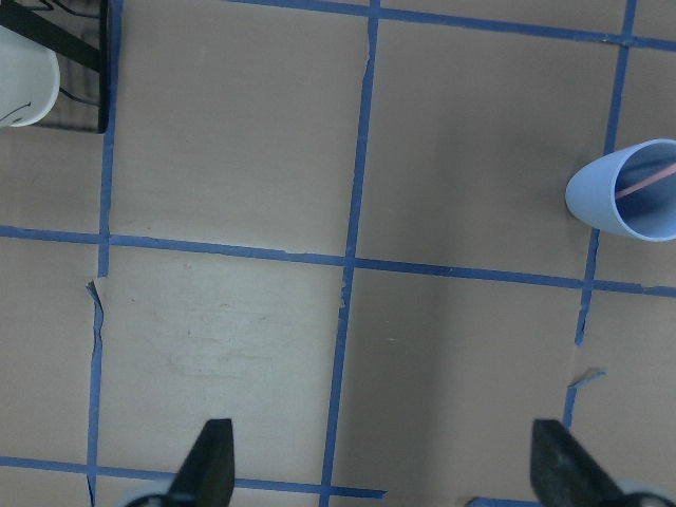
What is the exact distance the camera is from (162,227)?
1.577ft

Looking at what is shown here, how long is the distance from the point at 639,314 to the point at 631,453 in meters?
0.149

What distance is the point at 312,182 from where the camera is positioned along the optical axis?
47.8 cm

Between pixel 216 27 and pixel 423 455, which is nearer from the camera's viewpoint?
pixel 216 27

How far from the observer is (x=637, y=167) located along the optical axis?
441 millimetres

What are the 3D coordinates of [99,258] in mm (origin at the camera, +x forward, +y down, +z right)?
(483, 6, -240)

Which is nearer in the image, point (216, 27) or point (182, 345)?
point (216, 27)

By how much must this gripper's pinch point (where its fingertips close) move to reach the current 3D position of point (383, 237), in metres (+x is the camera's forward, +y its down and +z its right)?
(0.324, -0.074, 0.029)

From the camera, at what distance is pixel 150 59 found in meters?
0.464

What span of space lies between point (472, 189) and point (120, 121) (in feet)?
1.140

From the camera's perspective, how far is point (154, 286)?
486 millimetres

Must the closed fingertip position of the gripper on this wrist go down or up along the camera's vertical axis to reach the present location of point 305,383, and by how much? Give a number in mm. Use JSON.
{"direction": "down", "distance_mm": 76}

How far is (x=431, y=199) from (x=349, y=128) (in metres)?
0.106

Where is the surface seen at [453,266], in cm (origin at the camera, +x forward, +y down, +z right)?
(48.9, 1.4, 11.1)

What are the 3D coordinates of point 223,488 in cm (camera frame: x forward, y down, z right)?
(13.4, 6.5, -3.3)

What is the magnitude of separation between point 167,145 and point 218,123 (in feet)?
0.176

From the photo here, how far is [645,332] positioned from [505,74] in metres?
0.297

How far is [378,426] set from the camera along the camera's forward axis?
504mm

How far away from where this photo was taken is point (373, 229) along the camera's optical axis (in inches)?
19.05

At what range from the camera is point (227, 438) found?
0.138m

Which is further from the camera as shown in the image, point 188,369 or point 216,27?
point 188,369

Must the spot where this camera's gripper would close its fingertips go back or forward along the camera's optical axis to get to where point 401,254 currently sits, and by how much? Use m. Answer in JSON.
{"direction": "forward", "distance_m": 0.326}

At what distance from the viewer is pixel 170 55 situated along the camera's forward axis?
1.521 feet

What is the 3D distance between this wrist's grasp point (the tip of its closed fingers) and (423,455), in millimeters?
386

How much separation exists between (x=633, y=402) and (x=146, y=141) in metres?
0.558
